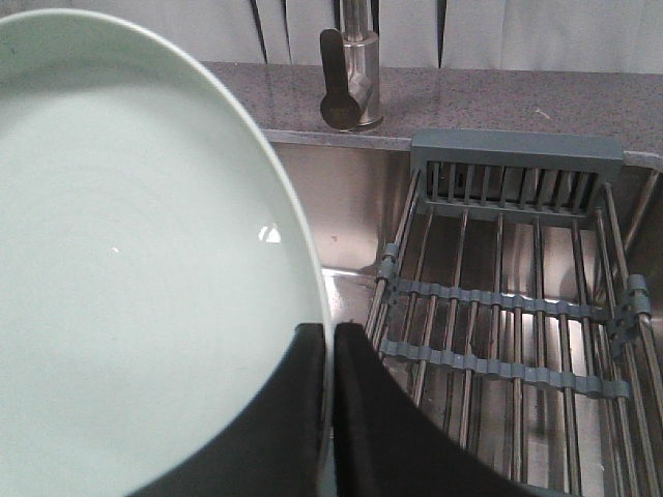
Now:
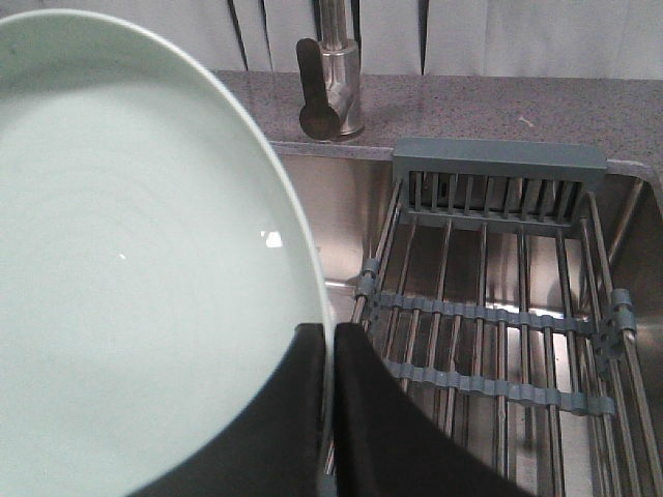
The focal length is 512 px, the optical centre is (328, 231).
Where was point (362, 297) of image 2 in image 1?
[382, 280]
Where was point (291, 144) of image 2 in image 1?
[311, 134]
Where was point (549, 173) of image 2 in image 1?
[565, 164]
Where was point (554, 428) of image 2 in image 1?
[569, 410]
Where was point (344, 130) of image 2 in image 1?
[363, 121]
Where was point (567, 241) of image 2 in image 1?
[582, 232]
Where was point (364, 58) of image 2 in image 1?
[381, 52]
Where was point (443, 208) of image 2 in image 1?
[460, 199]
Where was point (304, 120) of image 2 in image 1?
[325, 110]
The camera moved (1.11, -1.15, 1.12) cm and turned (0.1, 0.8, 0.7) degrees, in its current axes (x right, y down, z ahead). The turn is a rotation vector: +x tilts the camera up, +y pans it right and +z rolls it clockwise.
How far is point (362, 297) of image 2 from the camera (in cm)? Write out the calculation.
In image 1: (382, 280)
Lens distortion: small
Without the rotation = (382, 280) rotated by (-0.1, -0.8, -0.7) degrees = (375, 280)
Parallax in y = 280 - 297 = -17 px
Pixels from centre = 280 - 231 = 49 px
Depth = (focal length * move down - pixels from centre * move ahead) / parallax = (512 * (-1.15) - 49 * 1.12) / (-17) = (-588.8 - 54.88) / (-17) = -643.68 / (-17) = 37.9 cm
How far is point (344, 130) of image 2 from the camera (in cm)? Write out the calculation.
In image 1: (363, 121)
Lens distortion: small
Without the rotation = (363, 121) rotated by (-0.1, -0.8, -0.7) degrees = (354, 122)
Parallax in x = 354 - 344 = 10 px
Pixels from centre = 354 - 328 = 26 px
Depth = (focal length * move right - pixels from centre * move ahead) / parallax = (512 * 1.11 - 26 * 1.12) / 10 = (568.32 - 29.12) / 10 = 539.2 / 10 = 53.9 cm
